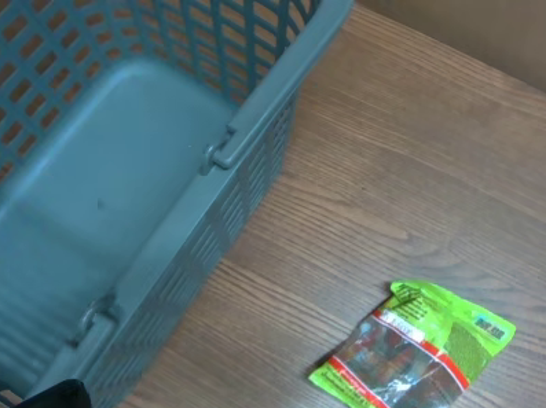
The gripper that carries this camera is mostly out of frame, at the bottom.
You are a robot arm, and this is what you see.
### Could you estimate how far the green packet located at (422,345) is from the camera?
From the viewpoint of this photo, the green packet located at (422,345) is 44.3 cm away.

### side-to-side offset of the green packet located at (422,345) from fingertips
In the left-right direction, the green packet located at (422,345) is displaced from the claw by 10.1 cm right.

